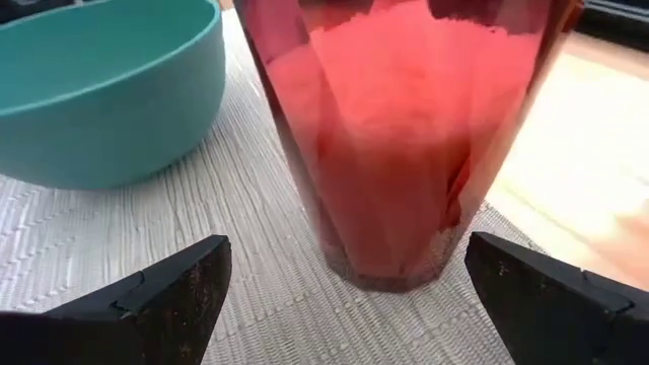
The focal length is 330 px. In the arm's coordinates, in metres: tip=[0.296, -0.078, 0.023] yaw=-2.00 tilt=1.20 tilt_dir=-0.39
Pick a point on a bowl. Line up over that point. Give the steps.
Bowl: at (114, 62)
Going straight down, the gripper lands at: (352, 241)
Offset right in the image ≈ -0.156 m
Offset up in the image ≈ 0.160 m
Image right, in the arm's axes = (cos(yaw), sin(yaw)) = (cos(-2.00), sin(-2.00)) = (-0.416, -0.909)
Image up, in the arm's axes = (-sin(yaw), cos(yaw)) = (0.909, -0.416)
Move = offset right · image right + offset up · image up = -0.156 · (-0.416, -0.909) + 0.160 · (0.909, -0.416) = (0.210, 0.075) m
New position = tip + move = (0.296, -0.078) + (0.210, 0.075) = (0.506, -0.003) m
Distance to move = √(0.210² + 0.075²) = 0.223 m
Lined up before moving (within 0.02 m)? 0.223 ≥ 0.02, so no
